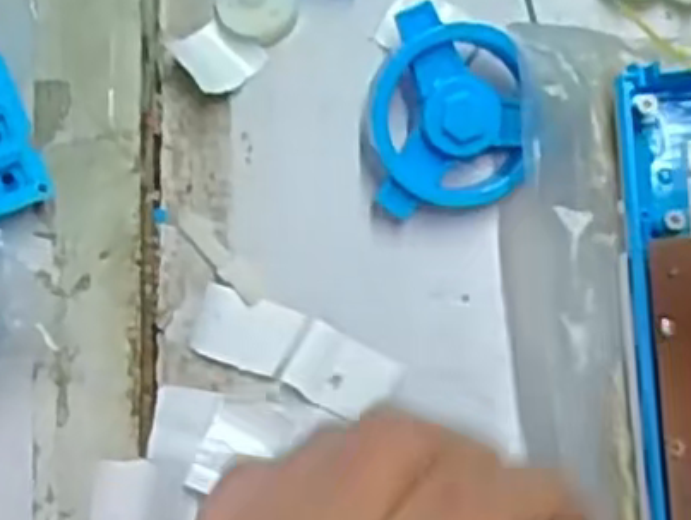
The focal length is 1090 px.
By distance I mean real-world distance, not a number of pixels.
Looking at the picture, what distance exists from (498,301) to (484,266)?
0.034 ft

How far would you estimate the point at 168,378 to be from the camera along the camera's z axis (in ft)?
1.002

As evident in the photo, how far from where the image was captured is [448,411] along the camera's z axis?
296 mm

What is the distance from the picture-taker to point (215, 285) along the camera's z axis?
12.09 inches

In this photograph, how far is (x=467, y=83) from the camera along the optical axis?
294 millimetres

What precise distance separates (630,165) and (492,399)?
0.249 feet

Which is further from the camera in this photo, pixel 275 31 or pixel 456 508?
pixel 275 31

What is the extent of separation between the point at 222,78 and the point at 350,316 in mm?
75

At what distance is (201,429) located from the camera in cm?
29.7

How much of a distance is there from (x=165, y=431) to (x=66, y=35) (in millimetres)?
116

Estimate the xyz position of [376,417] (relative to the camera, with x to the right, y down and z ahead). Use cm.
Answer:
(0.7, 3.3, 22.8)

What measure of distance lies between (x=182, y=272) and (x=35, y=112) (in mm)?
61

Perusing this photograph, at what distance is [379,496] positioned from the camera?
0.676 feet

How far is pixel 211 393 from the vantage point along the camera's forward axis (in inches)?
11.89

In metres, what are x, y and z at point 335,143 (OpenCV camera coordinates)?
(-0.003, -0.033, 0.313)

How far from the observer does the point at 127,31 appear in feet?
1.012

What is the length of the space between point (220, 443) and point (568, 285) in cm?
10.3

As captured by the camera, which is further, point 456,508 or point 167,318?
point 167,318

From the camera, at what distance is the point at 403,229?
30.7 cm

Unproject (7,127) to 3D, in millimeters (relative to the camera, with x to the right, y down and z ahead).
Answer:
(-91, -35, 295)
